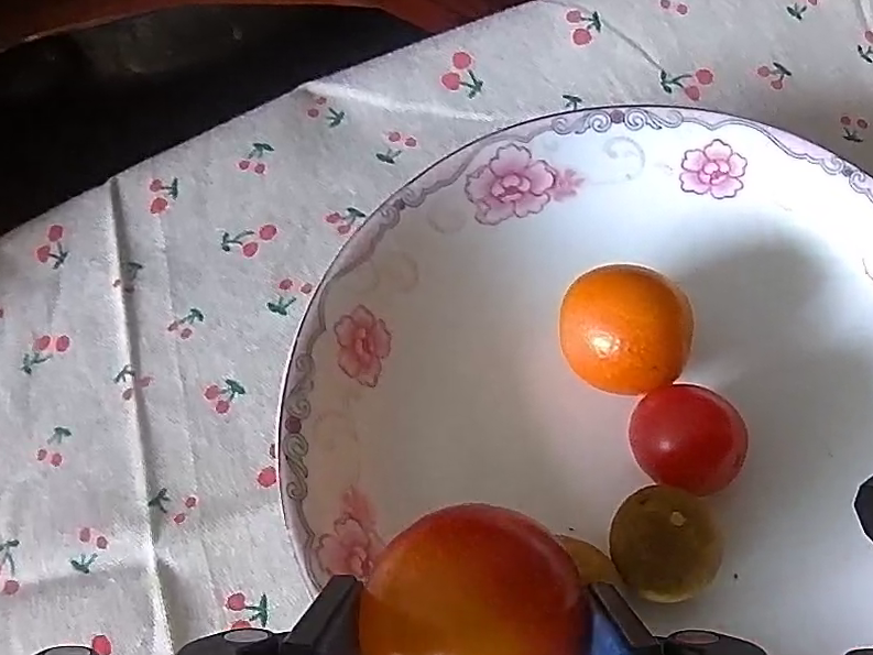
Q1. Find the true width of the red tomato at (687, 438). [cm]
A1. 3.0

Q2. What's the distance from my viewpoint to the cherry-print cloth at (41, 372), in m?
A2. 0.248

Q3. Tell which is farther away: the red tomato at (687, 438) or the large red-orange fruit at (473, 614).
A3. red tomato

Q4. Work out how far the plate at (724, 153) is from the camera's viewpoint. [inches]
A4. 8.8

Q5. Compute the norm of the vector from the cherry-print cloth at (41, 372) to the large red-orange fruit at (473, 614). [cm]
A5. 19.3

